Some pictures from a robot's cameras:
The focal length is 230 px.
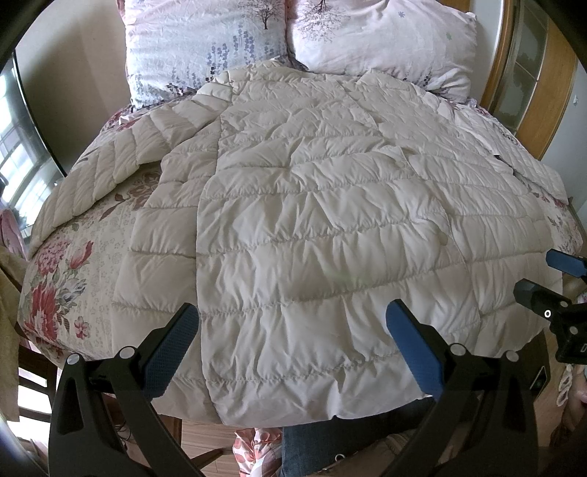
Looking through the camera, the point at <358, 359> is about 11 cm away.
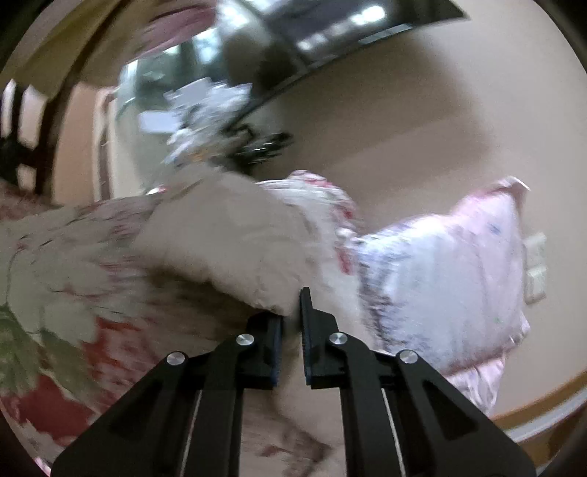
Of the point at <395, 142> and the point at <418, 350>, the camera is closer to the point at <418, 350>.
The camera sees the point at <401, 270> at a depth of 39 cm.
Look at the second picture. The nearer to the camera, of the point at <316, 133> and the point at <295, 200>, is the point at <295, 200>.
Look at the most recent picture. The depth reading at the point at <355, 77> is 48 cm.
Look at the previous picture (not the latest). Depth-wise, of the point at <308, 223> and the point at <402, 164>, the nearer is the point at <308, 223>.
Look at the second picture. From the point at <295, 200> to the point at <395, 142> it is 37 cm.
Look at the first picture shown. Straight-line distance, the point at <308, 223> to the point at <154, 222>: 13 cm.
